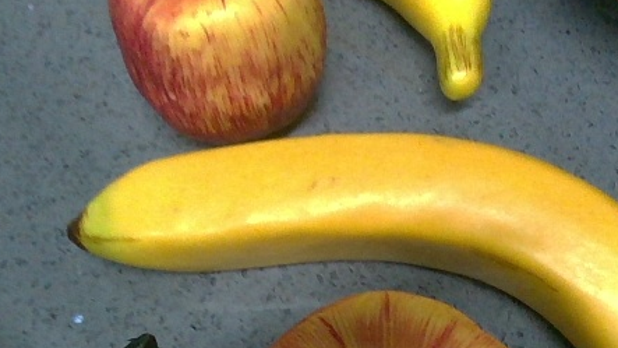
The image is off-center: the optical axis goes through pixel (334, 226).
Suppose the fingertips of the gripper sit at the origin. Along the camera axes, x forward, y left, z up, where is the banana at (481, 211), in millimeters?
(50, -31, 25)

